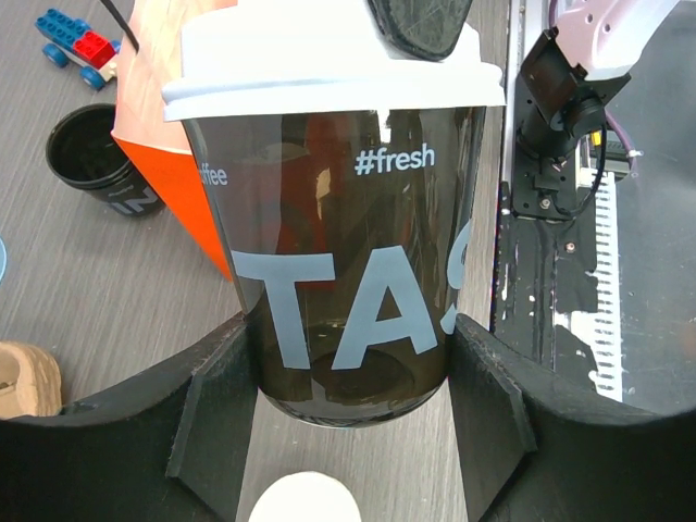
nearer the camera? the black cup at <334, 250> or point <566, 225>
the black cup at <334, 250>
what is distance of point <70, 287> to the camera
0.505 m
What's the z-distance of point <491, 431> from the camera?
0.090 m
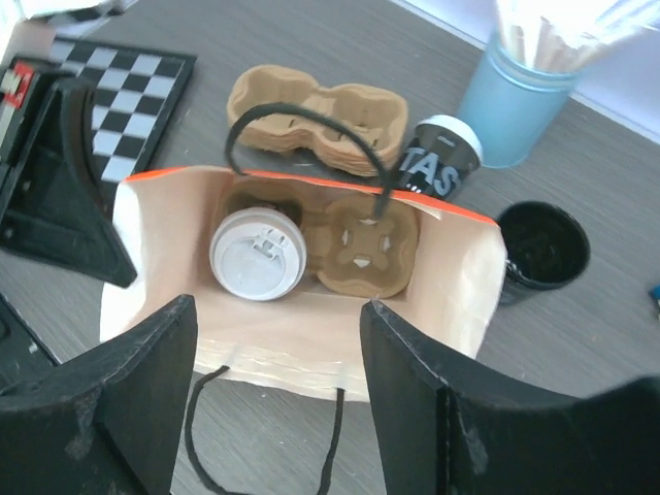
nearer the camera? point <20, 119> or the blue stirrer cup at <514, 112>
point <20, 119>
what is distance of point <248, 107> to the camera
0.558 m
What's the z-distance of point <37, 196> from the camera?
0.232 m
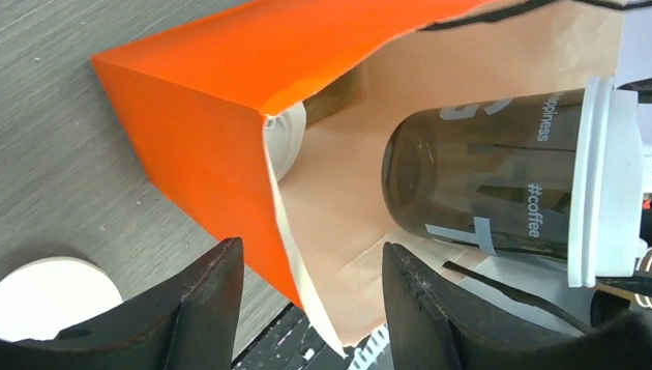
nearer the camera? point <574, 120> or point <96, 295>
point <574, 120>
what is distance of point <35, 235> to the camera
0.335 m
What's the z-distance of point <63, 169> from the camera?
0.344 m
